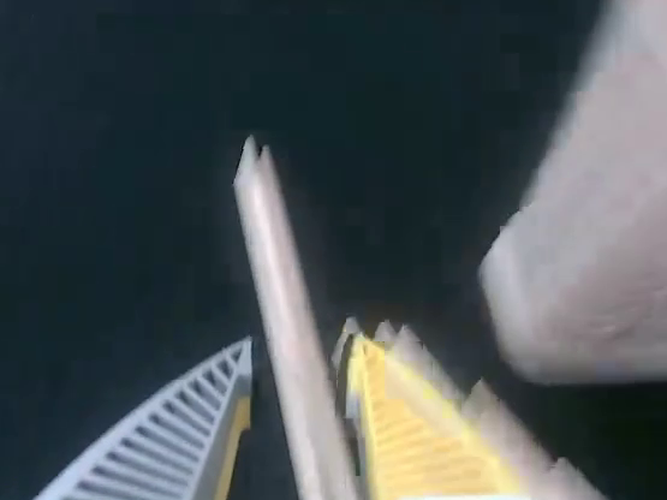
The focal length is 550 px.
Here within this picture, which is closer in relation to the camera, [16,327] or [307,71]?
[16,327]

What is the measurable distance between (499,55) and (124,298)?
23.0 cm

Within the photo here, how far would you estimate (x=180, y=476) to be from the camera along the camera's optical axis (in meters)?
0.084

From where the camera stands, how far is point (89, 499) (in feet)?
0.253

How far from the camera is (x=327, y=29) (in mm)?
315

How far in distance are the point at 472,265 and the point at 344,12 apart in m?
0.172

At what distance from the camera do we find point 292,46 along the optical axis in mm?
310

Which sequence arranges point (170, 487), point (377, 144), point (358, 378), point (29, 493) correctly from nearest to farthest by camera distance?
1. point (170, 487)
2. point (358, 378)
3. point (29, 493)
4. point (377, 144)

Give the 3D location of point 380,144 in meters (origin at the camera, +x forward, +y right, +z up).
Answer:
(0.276, 0.023, 0.053)

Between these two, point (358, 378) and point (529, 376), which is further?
point (529, 376)

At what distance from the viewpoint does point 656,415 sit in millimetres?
216

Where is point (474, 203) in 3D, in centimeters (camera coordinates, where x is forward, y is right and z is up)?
(25.7, 6.5, 2.1)

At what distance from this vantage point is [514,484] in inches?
3.32

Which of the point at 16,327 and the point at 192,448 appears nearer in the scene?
the point at 192,448

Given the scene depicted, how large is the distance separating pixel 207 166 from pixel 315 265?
0.078 meters

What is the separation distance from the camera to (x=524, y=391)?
220mm

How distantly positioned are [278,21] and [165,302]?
18.0 centimetres

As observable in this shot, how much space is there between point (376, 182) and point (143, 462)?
7.77 inches

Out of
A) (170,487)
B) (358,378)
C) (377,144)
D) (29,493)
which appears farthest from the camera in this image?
(377,144)

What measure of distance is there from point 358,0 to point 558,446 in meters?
0.258

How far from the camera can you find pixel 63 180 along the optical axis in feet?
0.889

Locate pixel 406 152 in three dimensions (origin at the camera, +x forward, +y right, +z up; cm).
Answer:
(27.3, 3.6, 4.8)

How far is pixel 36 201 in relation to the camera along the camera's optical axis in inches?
10.47
